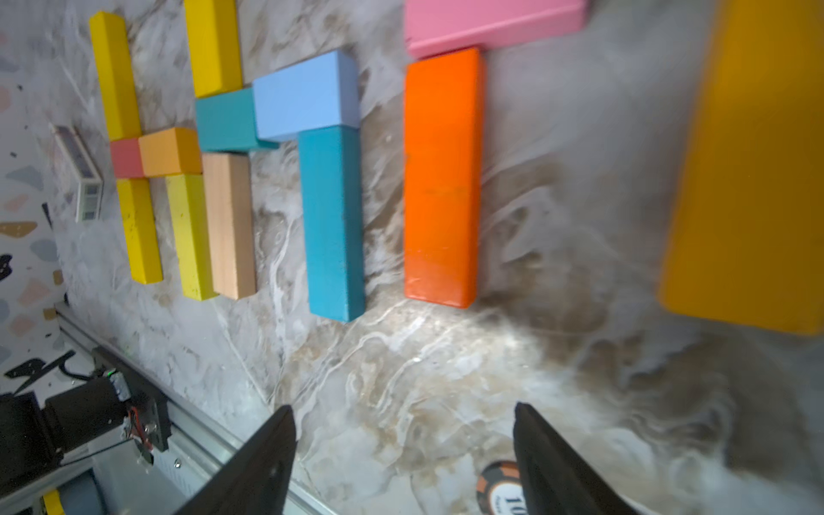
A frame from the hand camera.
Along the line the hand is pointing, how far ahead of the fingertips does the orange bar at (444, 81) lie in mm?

The axial distance from the jaws to the orange bar at (444, 81) is 59 millimetres.

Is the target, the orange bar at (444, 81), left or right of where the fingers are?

Compared with the jaws, the orange bar at (444, 81) is off to the right.

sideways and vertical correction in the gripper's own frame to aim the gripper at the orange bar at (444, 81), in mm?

The alignment correction needed for the orange bar at (444, 81) in gripper coordinates is 13 millimetres right and 94 millimetres up.

